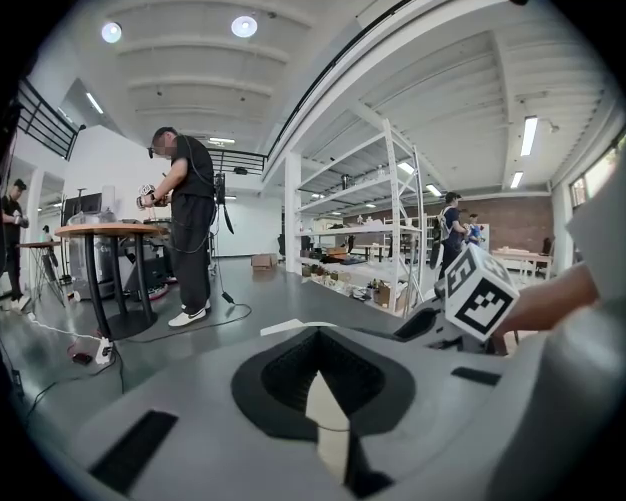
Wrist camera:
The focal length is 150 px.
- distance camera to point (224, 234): 497cm
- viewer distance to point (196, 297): 96cm
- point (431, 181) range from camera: 392cm
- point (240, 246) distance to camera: 528cm
